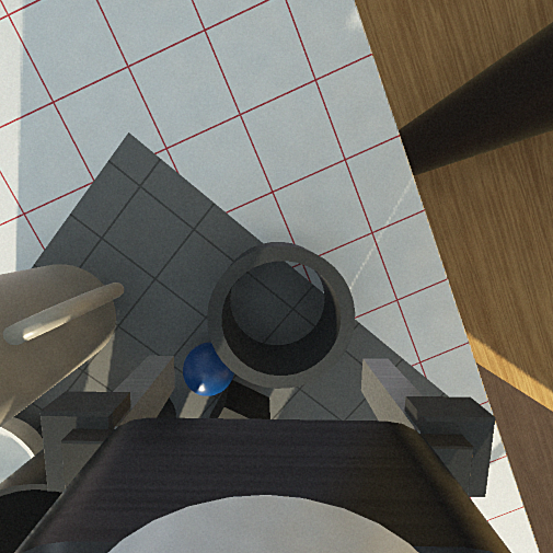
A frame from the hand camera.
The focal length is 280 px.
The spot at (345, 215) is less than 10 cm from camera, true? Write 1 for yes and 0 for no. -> 0
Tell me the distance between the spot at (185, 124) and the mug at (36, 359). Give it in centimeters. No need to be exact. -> Around 17 cm.
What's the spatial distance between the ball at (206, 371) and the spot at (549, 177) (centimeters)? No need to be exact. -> 52 cm or so.
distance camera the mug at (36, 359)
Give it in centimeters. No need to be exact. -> It's about 14 cm away.
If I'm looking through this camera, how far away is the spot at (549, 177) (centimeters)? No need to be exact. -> Roughly 40 cm.
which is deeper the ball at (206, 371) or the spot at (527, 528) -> The farther one is the spot at (527, 528).
